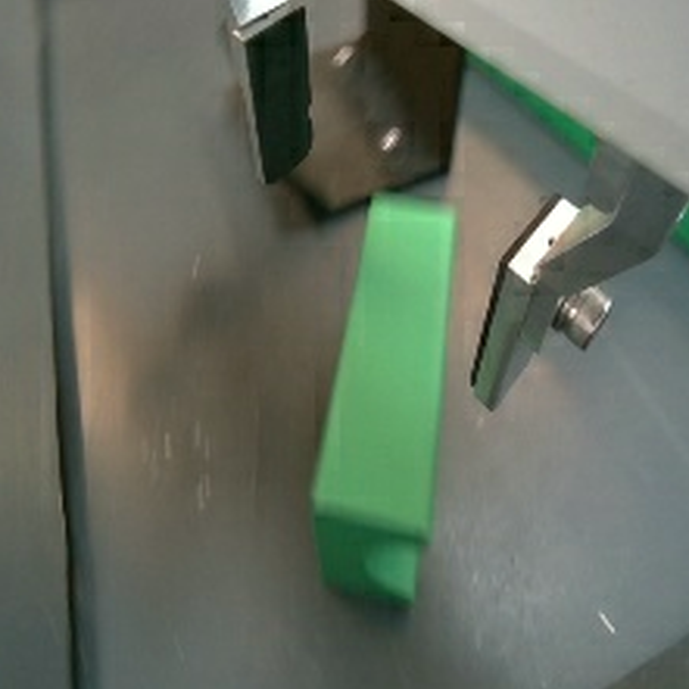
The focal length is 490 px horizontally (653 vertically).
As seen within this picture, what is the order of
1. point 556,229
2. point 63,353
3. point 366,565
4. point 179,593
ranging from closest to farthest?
1. point 556,229
2. point 366,565
3. point 179,593
4. point 63,353

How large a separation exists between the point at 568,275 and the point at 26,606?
0.613 feet

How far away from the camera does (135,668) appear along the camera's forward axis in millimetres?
175

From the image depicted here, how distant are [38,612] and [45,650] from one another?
0.40 inches

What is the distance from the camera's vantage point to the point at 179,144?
30.9cm

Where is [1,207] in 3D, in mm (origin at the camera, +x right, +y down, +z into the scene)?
(-175, -53, 250)

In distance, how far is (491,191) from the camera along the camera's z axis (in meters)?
0.28

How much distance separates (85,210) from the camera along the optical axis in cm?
28.4

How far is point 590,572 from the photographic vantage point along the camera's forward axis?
0.18m

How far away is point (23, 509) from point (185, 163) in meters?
0.18

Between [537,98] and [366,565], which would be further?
[537,98]

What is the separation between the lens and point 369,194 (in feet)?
0.91

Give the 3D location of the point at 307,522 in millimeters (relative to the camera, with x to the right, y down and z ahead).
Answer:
(-15, 54, 198)

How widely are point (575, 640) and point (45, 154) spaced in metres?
0.35

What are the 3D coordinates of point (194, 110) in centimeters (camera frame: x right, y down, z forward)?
(-10.0, -11.7, 32.6)

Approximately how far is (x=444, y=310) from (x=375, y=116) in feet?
0.55

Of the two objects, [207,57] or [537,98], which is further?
[207,57]

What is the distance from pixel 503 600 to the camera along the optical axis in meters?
0.18

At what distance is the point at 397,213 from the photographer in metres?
0.19

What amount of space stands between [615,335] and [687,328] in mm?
37

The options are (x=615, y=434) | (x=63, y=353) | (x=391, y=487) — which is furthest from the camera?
(x=63, y=353)

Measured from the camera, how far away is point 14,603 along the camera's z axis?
0.543 feet

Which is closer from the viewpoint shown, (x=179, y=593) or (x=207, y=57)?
(x=179, y=593)
